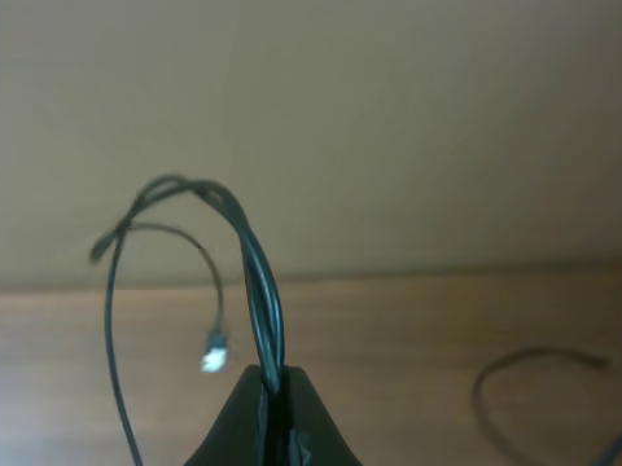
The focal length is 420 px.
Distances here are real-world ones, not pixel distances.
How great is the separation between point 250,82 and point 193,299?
10.80 inches

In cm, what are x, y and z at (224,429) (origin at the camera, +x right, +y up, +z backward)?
(-1.3, -3.0, -6.4)

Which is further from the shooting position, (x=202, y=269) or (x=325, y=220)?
(x=202, y=269)

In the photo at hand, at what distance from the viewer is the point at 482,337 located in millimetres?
497

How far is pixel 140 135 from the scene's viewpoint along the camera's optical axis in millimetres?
378

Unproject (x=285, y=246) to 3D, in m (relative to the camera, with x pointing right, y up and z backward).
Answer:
(-0.031, -0.016, -0.506)

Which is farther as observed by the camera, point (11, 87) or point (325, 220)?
point (325, 220)

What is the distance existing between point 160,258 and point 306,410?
465mm

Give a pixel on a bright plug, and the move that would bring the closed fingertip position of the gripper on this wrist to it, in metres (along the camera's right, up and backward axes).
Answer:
(214, 352), offset (-0.100, -0.098, -0.364)

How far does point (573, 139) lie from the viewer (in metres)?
0.44

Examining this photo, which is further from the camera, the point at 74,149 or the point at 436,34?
the point at 74,149

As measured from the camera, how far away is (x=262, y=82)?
35.8 centimetres

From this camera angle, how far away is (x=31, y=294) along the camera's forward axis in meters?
0.49

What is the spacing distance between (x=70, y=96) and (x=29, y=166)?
0.10 meters

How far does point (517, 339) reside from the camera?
498 mm

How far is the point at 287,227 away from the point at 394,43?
222 mm

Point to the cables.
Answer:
(262,277)

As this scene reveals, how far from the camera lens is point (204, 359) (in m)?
0.45

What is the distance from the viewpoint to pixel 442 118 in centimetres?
40.8
